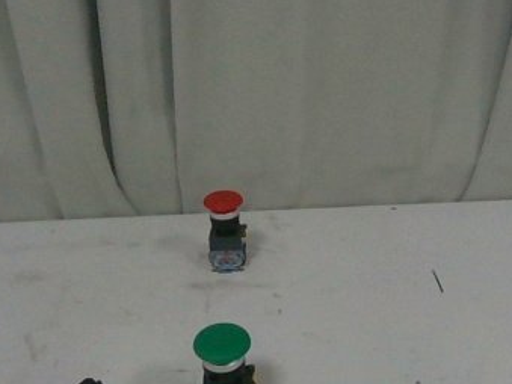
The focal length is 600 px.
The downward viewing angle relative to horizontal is 26°.
